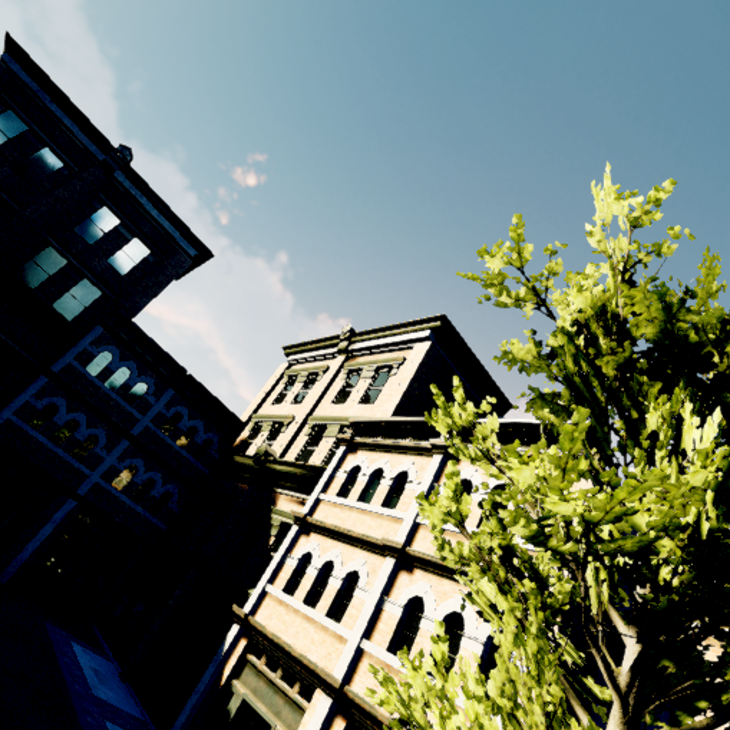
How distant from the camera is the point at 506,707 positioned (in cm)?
511

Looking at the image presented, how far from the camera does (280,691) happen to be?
35.1ft

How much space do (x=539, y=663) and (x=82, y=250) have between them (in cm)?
2155

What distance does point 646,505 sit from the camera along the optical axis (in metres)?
4.41

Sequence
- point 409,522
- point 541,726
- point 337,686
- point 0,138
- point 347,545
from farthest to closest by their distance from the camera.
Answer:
point 0,138 > point 347,545 > point 409,522 > point 337,686 > point 541,726

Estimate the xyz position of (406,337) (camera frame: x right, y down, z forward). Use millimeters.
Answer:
(1650, -1160, 18834)

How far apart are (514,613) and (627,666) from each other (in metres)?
1.30

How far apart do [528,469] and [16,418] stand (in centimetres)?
1918

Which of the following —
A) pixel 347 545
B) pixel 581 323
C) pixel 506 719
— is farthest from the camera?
pixel 347 545

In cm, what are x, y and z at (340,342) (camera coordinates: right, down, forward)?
(-124, -116, 2223)

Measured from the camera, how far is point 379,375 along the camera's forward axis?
62.5 feet

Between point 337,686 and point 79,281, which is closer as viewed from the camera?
point 337,686

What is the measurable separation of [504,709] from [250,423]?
19468 millimetres

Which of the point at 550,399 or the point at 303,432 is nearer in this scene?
the point at 550,399

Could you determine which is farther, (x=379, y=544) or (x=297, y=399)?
(x=297, y=399)

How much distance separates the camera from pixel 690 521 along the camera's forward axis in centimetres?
410

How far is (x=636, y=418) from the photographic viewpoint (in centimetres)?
538

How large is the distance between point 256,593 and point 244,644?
3.94 feet

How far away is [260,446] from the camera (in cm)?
1882

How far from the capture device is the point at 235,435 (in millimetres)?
22496

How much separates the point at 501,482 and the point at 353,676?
493cm

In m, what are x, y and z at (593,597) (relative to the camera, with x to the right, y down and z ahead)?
(2.14, 2.18, 4.63)

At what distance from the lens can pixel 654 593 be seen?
4506mm
